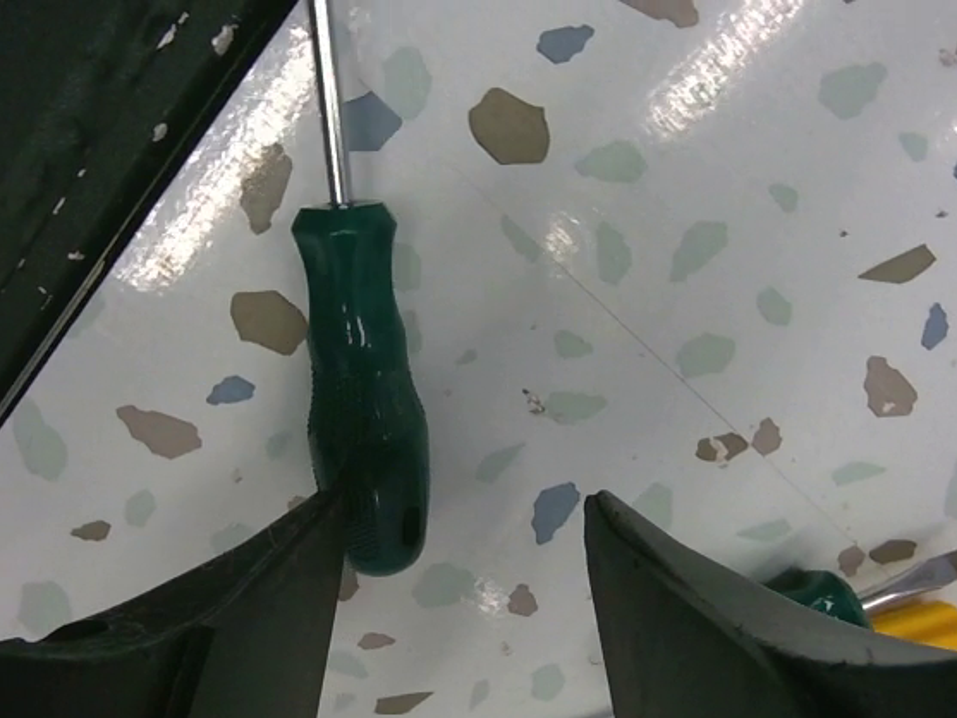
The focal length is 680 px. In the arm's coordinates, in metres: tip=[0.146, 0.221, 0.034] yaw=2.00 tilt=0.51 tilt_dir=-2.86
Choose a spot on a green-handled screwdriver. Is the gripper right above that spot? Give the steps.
Green-handled screwdriver: pixel (368, 425)
Spot straight below the gripper: (453, 450)
Gap right in the picture ~ -0.020 m
Gap up in the picture ~ 0.017 m
Picture right, in the arm's axes = (cos(yaw), sin(yaw)) = (cos(2.00), sin(2.00)) = (-0.416, 0.909)
Picture up, in the arm's axes = (-sin(yaw), cos(yaw)) = (-0.909, -0.416)
Move = gap right * picture right + gap up * picture up = -0.020 * (-0.416, 0.909) + 0.017 * (-0.909, -0.416) = (-0.007, -0.025) m
Goal = tip + move = (0.146, 0.221) + (-0.007, -0.025) = (0.139, 0.196) m
Length of the move = sqrt((-0.007)**2 + (-0.025)**2) = 0.026 m
Lined up (within 0.02 m)? 0.026 >= 0.02, so no
